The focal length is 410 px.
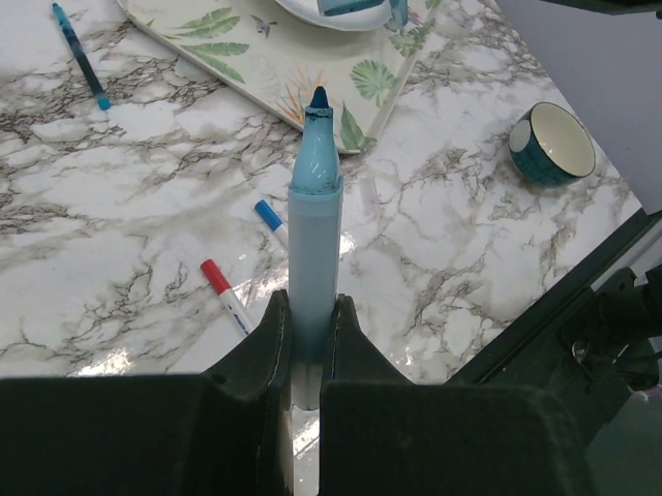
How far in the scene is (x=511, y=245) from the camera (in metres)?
0.505

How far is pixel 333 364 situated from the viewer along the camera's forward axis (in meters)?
0.084

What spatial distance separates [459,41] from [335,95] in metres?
0.283

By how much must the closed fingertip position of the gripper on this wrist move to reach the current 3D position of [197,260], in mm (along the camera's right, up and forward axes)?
(-110, 12, 196)

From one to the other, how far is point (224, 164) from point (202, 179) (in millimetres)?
28

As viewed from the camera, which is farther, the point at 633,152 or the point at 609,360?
the point at 633,152

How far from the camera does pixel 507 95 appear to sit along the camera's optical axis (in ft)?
2.028

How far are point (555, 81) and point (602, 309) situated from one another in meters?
0.447

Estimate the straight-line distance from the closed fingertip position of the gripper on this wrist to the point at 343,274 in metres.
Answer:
0.248

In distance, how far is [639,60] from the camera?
627mm

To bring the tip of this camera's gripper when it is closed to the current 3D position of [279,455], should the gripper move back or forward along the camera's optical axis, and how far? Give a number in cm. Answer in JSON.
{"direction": "back", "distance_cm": 8.9}

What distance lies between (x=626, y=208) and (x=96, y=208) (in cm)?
73.1

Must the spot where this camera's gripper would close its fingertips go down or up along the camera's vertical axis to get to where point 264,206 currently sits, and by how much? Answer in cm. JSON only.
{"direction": "up", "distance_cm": 6.3}

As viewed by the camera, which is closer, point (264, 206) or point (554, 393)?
point (264, 206)

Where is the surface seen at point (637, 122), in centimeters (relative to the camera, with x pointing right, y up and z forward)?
(50.0, 21.5, 65.9)

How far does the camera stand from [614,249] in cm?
58.8

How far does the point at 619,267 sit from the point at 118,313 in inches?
25.11

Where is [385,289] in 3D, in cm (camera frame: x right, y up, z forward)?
(5.2, -3.7, 40.9)

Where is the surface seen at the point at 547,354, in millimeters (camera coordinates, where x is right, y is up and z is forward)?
(247, -118, 464)

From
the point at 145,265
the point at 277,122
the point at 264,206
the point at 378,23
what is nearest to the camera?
the point at 145,265

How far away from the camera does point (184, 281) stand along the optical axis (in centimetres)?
33.5

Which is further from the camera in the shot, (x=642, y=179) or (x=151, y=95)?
(x=642, y=179)

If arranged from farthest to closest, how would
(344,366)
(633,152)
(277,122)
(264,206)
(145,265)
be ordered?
(633,152), (277,122), (264,206), (145,265), (344,366)

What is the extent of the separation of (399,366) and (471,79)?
1.459 ft

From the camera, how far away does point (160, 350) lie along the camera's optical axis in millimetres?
310

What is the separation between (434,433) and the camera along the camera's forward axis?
0.102ft

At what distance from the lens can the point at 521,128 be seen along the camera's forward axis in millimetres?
518
